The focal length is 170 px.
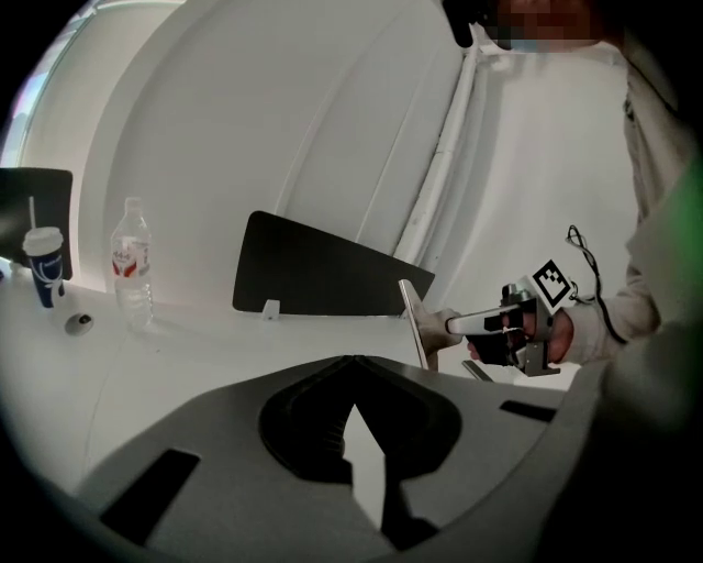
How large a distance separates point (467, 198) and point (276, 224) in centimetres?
106.5

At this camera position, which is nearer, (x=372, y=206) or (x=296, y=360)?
(x=296, y=360)

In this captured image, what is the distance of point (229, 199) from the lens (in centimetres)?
33.8

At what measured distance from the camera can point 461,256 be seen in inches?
37.17

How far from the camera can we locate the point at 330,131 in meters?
0.40

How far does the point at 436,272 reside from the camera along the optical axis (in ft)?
2.89

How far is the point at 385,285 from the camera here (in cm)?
62.0

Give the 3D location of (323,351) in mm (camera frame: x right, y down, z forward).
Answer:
(-76, 189, 410)

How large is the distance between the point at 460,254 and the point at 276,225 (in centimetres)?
105.2

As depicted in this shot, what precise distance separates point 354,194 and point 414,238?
323mm

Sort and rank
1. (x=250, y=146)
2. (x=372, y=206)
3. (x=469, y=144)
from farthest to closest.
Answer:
(x=469, y=144), (x=372, y=206), (x=250, y=146)

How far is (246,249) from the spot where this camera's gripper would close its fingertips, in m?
0.34

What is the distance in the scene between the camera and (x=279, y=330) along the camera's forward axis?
0.41m

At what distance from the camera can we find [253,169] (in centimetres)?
34.0

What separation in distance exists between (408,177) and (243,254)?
68.4 centimetres

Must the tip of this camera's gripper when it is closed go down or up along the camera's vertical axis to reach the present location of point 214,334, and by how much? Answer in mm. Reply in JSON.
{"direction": "down", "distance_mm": 74}

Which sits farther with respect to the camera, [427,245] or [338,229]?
[427,245]

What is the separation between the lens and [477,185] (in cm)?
83.4

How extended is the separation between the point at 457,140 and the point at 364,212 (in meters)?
0.60

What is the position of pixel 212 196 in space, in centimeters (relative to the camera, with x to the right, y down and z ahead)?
(-34.3, -20.4, 31.0)

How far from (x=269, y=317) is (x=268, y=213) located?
0.26 meters

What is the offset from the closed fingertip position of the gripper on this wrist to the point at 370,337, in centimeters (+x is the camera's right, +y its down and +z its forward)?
(5.5, 14.7, 44.4)

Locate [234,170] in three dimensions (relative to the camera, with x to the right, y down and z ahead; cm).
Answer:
(-29.2, -26.8, 31.5)

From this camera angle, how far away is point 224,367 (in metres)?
0.25

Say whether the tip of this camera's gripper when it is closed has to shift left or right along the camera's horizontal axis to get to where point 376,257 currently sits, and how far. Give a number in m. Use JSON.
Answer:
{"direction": "right", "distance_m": 0.070}

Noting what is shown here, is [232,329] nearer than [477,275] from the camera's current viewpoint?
Yes

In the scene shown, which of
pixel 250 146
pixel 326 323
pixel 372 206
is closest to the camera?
pixel 250 146
